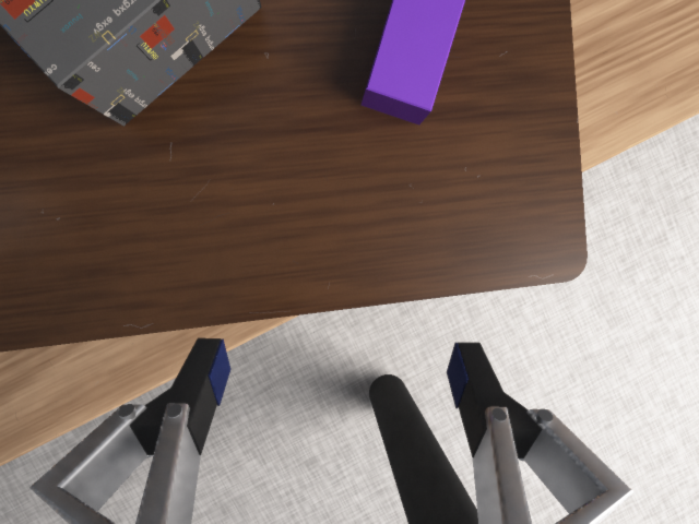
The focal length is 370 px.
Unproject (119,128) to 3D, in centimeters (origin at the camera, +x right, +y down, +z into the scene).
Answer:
(-14.3, -8.3, 23.1)

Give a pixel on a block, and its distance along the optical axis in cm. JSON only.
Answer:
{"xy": [412, 57], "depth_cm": 21.5}

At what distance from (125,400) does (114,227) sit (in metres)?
0.11

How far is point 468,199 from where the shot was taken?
0.25m

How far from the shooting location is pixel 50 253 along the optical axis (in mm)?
232

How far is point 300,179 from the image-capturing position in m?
0.24

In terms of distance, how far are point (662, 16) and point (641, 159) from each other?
2.680 ft

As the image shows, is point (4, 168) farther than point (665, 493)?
No

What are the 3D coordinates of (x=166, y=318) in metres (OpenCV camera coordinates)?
(-0.118, 0.036, 0.240)

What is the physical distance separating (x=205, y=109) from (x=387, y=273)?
0.16 m

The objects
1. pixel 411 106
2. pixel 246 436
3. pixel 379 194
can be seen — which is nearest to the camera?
pixel 411 106

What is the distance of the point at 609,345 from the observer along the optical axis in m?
0.92

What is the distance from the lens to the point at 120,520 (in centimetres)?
85.6

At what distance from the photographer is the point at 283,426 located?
0.87 meters

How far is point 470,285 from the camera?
0.25 meters

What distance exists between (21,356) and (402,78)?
29.2cm

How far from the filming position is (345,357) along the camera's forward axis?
34.40 inches

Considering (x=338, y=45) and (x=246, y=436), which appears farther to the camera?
(x=246, y=436)
